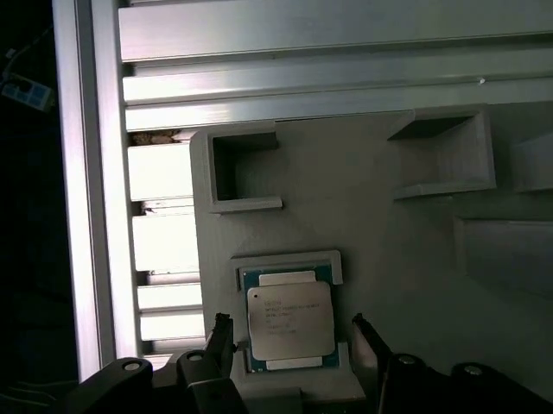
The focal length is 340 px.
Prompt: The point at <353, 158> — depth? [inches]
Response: 7.3in.

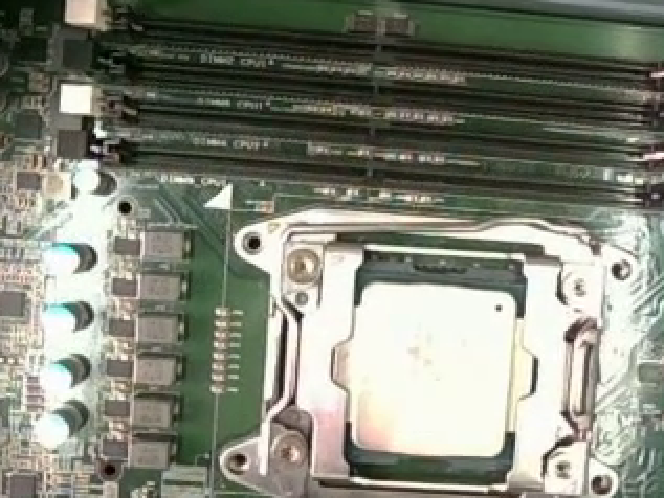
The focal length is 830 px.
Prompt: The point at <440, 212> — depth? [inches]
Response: 8.4in.

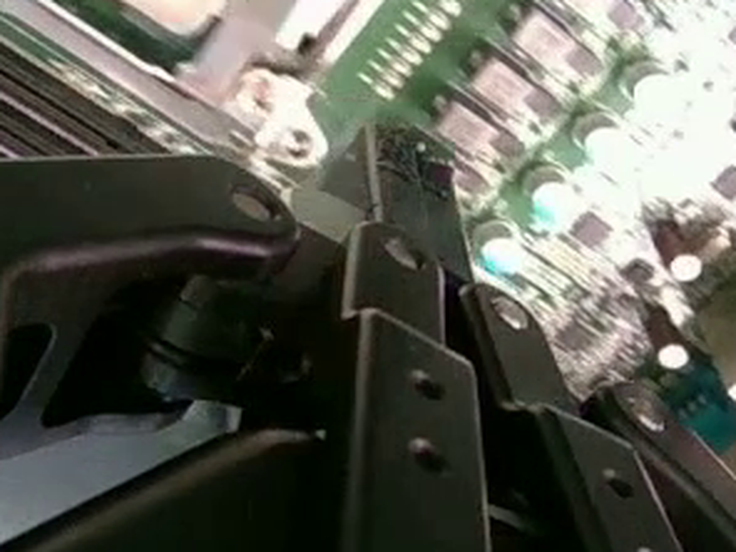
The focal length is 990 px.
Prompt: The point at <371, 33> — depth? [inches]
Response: 7.4in.

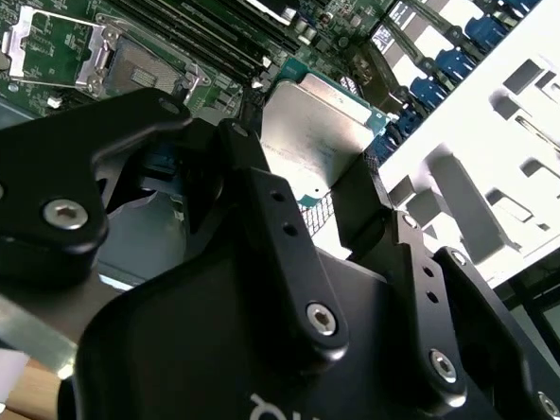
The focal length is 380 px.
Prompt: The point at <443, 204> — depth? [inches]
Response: 16.0in.

